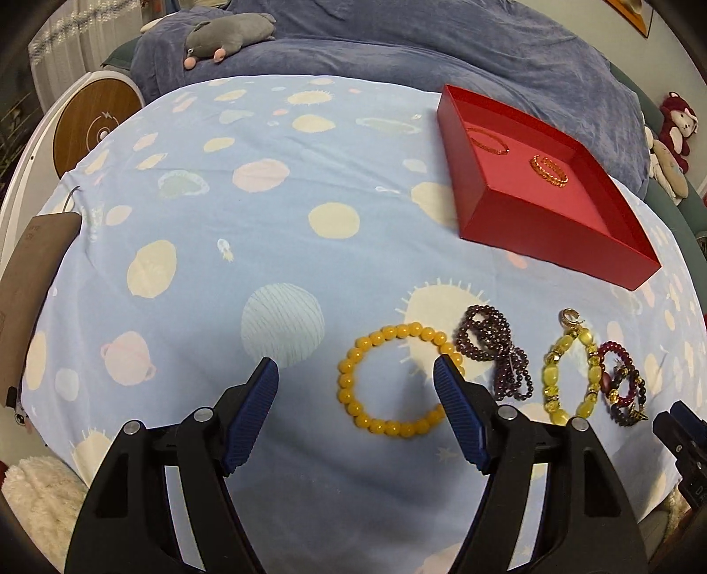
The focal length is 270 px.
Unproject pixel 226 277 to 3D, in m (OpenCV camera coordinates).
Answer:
(-0.077, -0.006, 0.151)

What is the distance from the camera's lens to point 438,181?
0.217 m

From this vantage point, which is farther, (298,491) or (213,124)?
(213,124)

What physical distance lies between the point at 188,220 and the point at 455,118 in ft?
0.820

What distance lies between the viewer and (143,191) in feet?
0.619

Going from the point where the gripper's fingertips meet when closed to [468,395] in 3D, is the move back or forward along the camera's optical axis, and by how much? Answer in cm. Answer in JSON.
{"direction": "back", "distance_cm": 4.7}

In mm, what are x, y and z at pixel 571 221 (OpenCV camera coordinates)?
(150, -45, 140)

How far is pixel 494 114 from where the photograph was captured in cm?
27.9

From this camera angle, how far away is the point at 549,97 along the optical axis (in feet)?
2.403

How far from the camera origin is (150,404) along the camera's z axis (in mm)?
108

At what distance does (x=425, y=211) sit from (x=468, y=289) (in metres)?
0.069

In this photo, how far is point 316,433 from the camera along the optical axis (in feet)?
0.373

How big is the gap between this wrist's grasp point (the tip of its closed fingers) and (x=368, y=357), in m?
0.009

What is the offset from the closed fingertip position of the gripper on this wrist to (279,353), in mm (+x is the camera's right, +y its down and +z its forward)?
(-38, -1, 2)

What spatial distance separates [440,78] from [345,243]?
2.672ft

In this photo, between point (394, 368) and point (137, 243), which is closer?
point (394, 368)

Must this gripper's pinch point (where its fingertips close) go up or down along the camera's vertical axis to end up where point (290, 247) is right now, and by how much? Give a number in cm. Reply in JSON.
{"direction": "up", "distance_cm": 6.0}

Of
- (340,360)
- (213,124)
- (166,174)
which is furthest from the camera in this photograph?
(213,124)

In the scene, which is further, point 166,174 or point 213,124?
point 213,124

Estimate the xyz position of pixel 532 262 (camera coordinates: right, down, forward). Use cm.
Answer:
(13.9, -1.9, 17.9)

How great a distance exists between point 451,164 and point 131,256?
0.279 m

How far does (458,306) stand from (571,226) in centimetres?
10.6

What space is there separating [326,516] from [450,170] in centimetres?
27.3

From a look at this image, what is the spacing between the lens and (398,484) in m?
0.103

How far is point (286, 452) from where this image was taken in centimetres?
10.7

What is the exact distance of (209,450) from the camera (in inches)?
2.31

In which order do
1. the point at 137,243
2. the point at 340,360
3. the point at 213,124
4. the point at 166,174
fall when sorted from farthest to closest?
the point at 213,124
the point at 166,174
the point at 137,243
the point at 340,360
